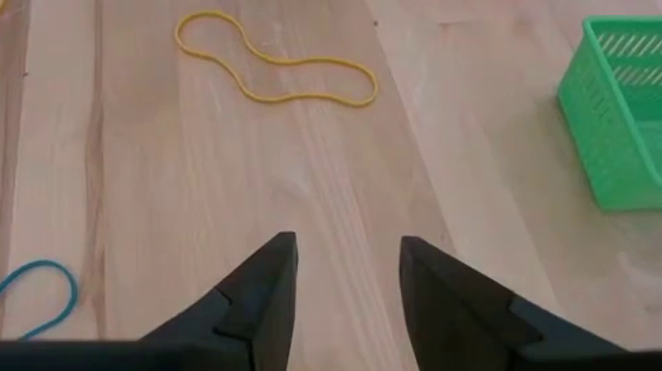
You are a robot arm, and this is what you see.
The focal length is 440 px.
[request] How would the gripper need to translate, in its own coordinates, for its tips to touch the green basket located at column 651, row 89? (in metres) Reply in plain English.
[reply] 0.224 metres right, 0.005 metres up and 0.207 metres forward in the gripper frame.
